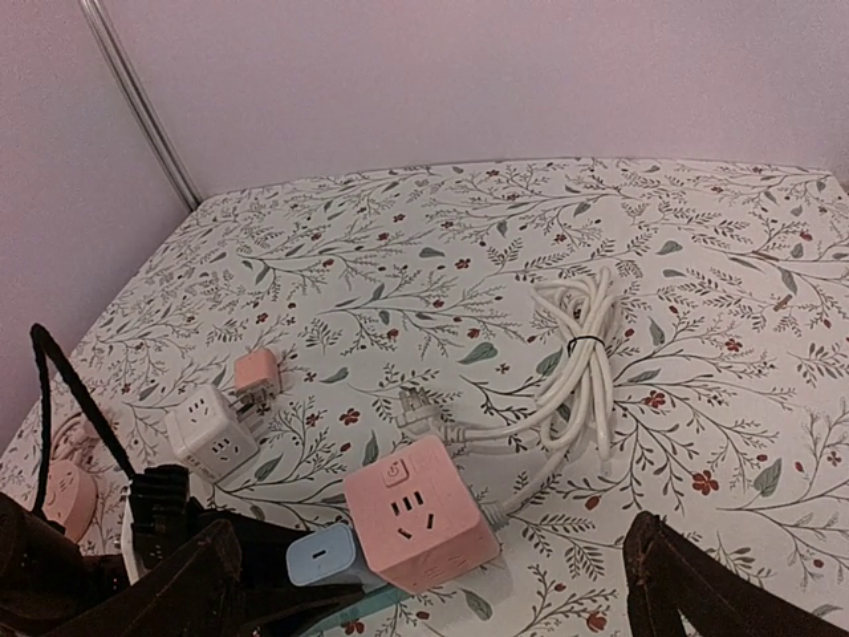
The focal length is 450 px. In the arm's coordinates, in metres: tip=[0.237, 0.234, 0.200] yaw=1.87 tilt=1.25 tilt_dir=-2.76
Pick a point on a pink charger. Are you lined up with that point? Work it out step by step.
Pink charger: at (422, 530)
Where the gripper would land if lowered vertically: (515, 630)
Gap right in the image ≈ -0.031 m
Gap up in the image ≈ 0.042 m
Image right, in the arm's axes = (cos(yaw), sin(yaw)) = (cos(1.87), sin(1.87)) = (-0.295, 0.956)
Image up, in the arm's axes = (-sin(yaw), cos(yaw)) = (-0.956, -0.295)
Move = gap right × image right + gap up × image up = -0.031 × (-0.295, 0.956) + 0.042 × (-0.956, -0.295) = (-0.031, -0.042) m
Target = tip + move = (0.237, 0.234) + (-0.031, -0.042) = (0.206, 0.192) m
Length of the move = √((-0.031)² + (-0.042)²) = 0.052 m
Lined up (within 0.02 m)? 0.052 ≥ 0.02, so no
